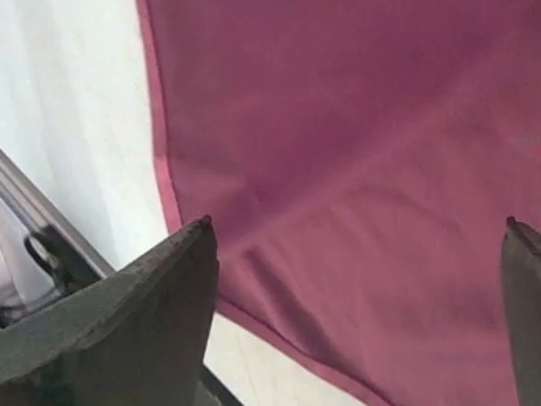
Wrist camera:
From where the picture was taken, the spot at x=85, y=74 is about 43 cm away.
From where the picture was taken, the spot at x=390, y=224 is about 25 cm away.
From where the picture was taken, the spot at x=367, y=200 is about 25 cm away.
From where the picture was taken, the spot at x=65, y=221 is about 61 cm away.
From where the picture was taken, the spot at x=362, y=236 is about 27 cm away.
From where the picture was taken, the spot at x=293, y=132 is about 26 cm away.
